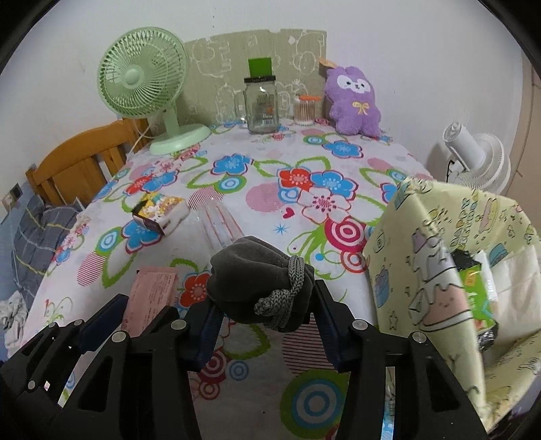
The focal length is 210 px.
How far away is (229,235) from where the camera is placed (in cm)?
22.3

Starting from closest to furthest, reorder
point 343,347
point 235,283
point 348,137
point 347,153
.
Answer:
point 343,347
point 235,283
point 347,153
point 348,137

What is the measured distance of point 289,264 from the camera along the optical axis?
10.2cm

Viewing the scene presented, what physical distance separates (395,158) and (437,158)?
493mm

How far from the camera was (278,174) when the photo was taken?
1.022ft

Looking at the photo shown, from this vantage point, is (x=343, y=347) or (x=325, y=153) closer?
(x=343, y=347)

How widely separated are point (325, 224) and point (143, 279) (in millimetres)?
190

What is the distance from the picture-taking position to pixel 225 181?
0.311 m

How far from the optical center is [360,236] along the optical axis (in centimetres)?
21.4

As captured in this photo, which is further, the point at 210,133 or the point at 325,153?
the point at 210,133

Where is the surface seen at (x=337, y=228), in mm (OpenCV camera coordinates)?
(77, -3, 224)

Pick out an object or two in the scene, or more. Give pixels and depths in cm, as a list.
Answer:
- grey drawstring pouch (250,281): 9.1 cm
- yellow fabric bin (440,257): 7.2 cm
- flowered table (304,162): 33.5 cm

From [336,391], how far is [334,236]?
15.4 cm

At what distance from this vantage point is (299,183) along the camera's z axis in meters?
0.291

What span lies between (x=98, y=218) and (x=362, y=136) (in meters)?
0.585

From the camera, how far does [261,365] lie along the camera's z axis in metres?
0.133

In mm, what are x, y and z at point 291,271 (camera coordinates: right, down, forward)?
(11, 19, 97)

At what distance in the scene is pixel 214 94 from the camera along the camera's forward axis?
1.612ft
